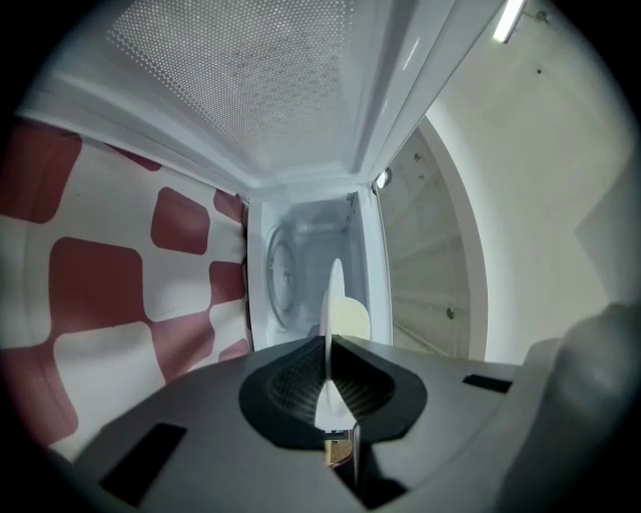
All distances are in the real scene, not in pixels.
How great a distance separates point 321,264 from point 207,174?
395mm

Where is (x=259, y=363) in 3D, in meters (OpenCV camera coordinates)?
(-0.031, 0.053, 0.064)

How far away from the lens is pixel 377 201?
0.800 feet

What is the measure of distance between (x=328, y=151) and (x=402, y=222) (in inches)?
173.94

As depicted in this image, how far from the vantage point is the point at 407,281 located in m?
3.93

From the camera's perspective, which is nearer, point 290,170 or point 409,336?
point 290,170

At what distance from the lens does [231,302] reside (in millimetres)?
219

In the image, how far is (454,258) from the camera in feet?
7.27

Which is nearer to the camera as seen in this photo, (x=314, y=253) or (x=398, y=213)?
(x=314, y=253)

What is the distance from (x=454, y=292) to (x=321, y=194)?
3.22 meters

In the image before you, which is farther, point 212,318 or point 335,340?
point 212,318

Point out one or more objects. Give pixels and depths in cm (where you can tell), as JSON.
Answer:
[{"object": "plate", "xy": [329, 297]}, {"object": "open microwave", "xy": [299, 249], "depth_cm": 50.2}]

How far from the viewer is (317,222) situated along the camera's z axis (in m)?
0.45

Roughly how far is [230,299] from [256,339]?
83 mm

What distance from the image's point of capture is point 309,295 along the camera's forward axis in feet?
1.60

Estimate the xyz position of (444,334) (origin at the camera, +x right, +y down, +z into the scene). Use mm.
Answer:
(2537, 1563, 2446)

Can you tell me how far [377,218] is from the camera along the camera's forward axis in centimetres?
24.1

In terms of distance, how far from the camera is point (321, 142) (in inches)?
5.63
